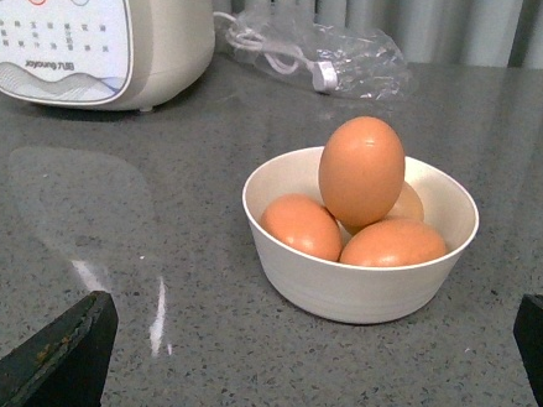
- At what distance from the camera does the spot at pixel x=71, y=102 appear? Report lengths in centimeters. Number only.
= 42.3
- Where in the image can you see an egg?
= x=361, y=172
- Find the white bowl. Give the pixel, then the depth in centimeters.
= x=361, y=283, 21.1 cm
